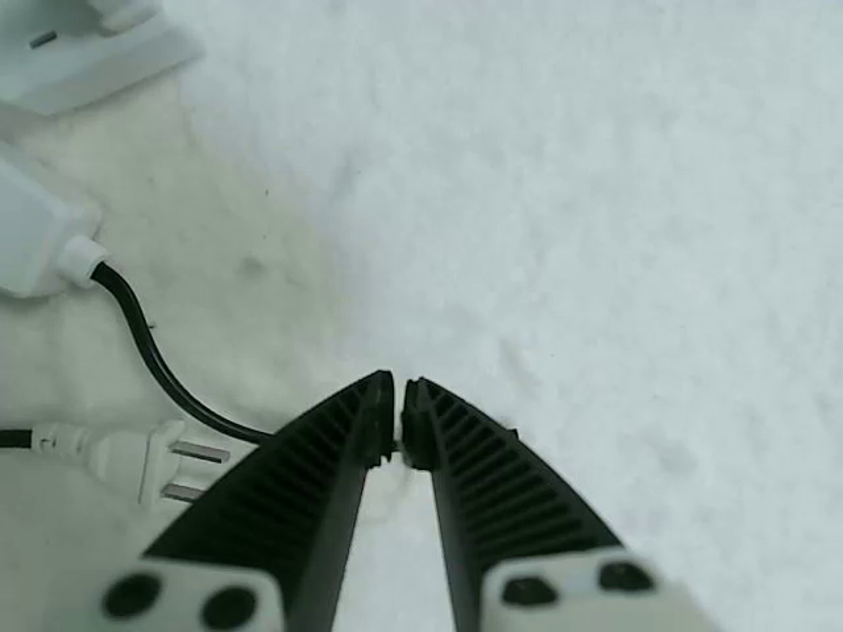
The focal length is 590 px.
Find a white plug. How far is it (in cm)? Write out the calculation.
Pixel: (138, 464)
Endpoints: (130, 428), (132, 500)
Span in the image = sqrt((132 - 130)^2 + (500 - 428)^2) = 72 px
Real span ≈ 1.9 cm
Distance from the camera = focal length * real span / span in the image = 590 * 1.9 / 72 = 15.6 cm
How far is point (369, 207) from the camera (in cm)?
15.4
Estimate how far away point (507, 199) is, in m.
0.15
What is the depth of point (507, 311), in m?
0.16
